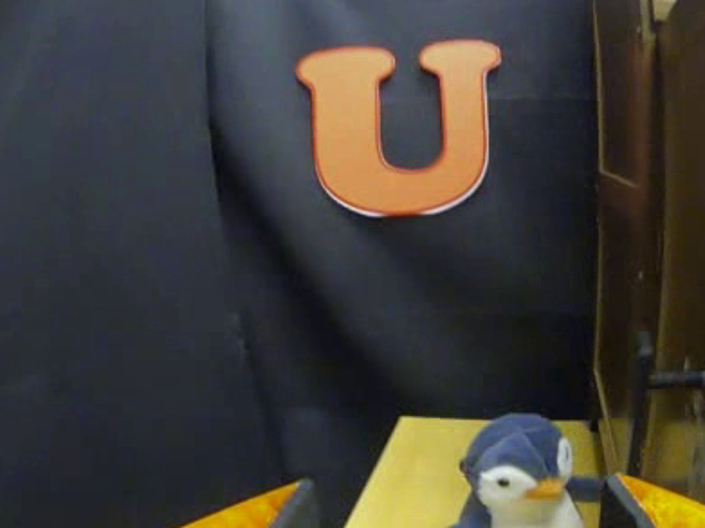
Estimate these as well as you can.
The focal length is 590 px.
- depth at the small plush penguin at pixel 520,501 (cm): 45.6
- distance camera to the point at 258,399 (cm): 94.3
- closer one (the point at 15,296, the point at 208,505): point at 15,296
